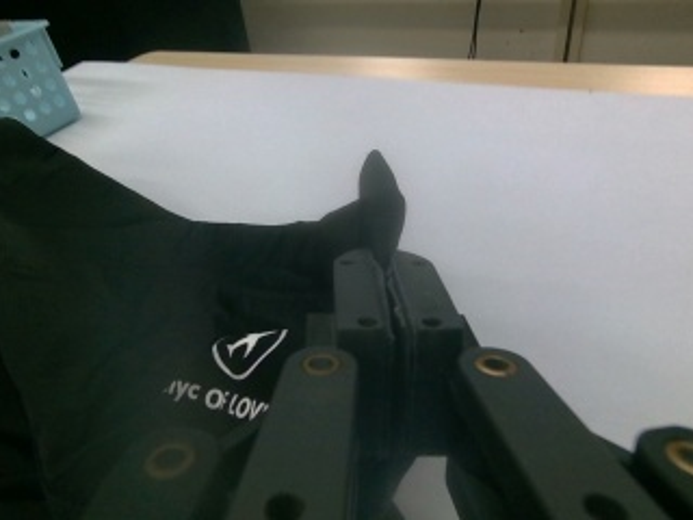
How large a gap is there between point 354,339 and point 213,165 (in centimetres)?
28.1

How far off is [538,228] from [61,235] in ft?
0.729

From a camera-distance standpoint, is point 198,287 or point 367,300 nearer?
point 367,300

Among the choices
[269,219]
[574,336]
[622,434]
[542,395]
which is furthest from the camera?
[269,219]

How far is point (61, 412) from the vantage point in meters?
0.143

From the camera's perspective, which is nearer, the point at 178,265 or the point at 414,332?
the point at 414,332

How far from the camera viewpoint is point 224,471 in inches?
2.14

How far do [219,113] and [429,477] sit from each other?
1.123ft

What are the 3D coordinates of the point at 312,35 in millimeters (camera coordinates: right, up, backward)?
(-112, 741, -1548)

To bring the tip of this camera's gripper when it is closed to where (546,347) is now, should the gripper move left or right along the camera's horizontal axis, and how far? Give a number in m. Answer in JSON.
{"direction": "right", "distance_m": 0.071}

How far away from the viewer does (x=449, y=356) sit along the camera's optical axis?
0.258 ft

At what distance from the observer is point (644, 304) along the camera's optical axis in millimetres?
191

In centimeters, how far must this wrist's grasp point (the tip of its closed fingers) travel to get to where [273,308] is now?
7.5

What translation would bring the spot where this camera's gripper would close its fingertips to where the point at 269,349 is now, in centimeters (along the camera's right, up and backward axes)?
(-3.4, -2.4, -5.5)

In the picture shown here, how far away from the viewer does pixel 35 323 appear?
0.169 m

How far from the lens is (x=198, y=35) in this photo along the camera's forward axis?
117.5cm

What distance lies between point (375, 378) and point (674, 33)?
4.956ft

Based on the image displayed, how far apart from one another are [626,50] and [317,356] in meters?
1.517

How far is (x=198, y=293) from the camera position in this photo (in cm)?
18.9

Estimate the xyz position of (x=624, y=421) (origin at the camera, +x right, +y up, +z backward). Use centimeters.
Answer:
(9.2, -5.4, -15.7)

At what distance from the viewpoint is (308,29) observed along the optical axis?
1.537 meters

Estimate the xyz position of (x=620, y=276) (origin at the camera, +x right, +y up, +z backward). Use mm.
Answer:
(117, -7, -203)

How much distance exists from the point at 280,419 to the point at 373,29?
1.585 m

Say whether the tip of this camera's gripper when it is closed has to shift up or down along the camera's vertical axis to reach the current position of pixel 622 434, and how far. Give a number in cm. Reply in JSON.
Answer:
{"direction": "down", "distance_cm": 4.8}

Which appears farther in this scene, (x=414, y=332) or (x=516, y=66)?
(x=516, y=66)

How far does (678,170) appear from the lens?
0.252 meters

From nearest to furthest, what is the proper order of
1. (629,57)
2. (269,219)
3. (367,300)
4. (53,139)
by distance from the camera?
(367,300)
(269,219)
(53,139)
(629,57)
